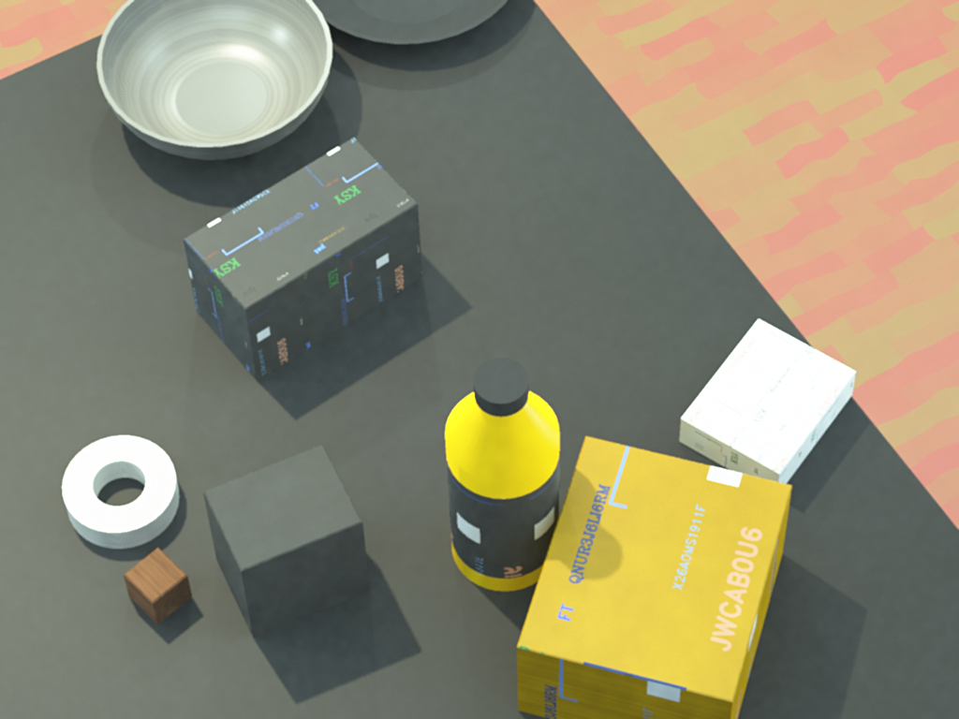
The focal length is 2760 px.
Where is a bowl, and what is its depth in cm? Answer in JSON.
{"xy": [214, 72], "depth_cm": 183.8}
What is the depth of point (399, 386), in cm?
170.0
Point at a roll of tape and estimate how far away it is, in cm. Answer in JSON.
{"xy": [132, 516], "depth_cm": 162.9}
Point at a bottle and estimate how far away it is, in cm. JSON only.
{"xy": [502, 478], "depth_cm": 151.5}
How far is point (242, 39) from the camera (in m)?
1.847
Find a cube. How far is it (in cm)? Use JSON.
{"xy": [157, 585], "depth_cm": 159.4}
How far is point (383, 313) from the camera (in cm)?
173.1
